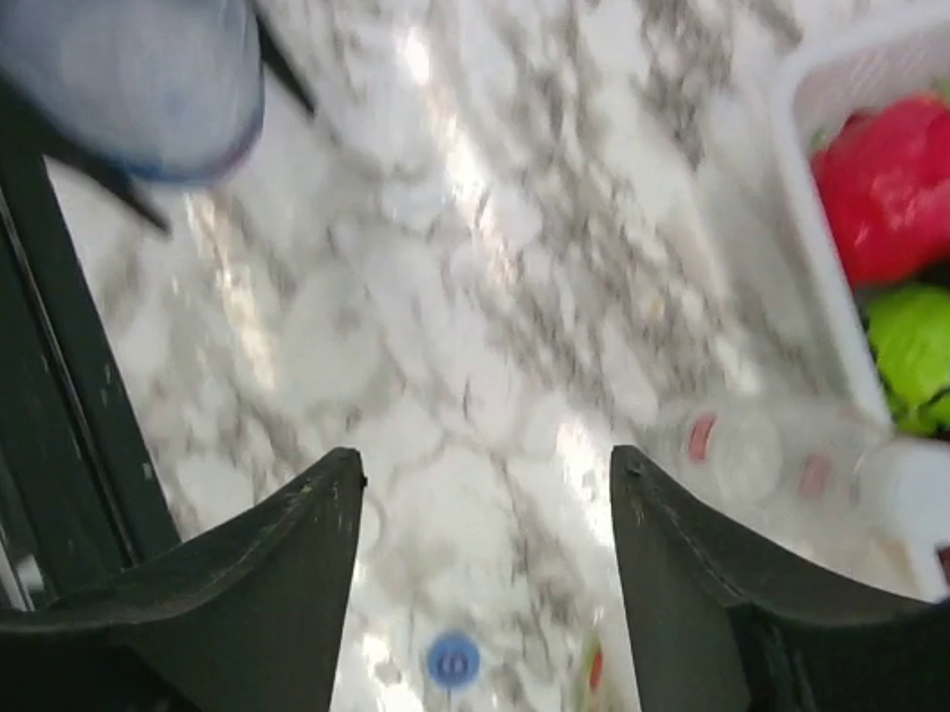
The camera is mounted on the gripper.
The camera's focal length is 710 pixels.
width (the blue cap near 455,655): 32 mm
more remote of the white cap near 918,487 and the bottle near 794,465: the bottle
